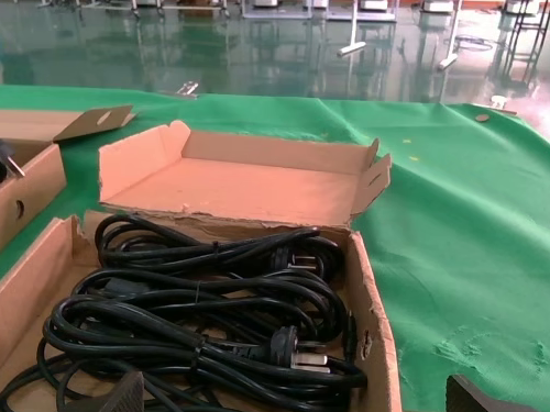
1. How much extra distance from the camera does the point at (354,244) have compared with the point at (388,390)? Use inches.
4.8
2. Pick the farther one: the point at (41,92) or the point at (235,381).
point at (41,92)
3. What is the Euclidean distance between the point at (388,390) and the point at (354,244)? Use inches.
5.3
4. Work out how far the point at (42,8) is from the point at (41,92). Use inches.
175.5
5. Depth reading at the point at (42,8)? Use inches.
170.1
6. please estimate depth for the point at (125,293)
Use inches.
12.2
